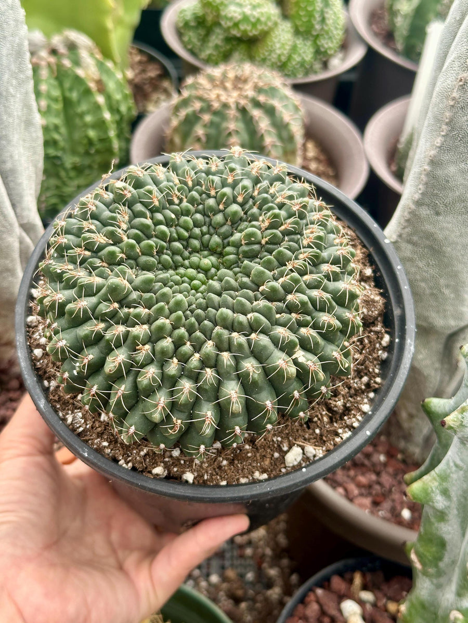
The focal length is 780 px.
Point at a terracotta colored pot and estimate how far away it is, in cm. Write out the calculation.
Location: (317, 129)
Edge pixels: (135, 131), (362, 147)
Apparent size = √((362 − 135)² + (147 − 131)²) = 228 px
True size ≈ 15.6 cm
Distance = focal length × true size / apparent size = 780 × 15.6 / 228 = 53.4 cm
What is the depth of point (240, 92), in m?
0.473
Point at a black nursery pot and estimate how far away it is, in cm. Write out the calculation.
Location: (278, 488)
Edge pixels: (100, 472), (412, 304)
Apparent size = √((412 − 100)² + (472 − 304)²) = 354 px
True size ≈ 15.9 cm
Distance = focal length × true size / apparent size = 780 × 15.9 / 354 = 35.0 cm
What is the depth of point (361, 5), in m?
0.613
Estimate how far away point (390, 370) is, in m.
0.347
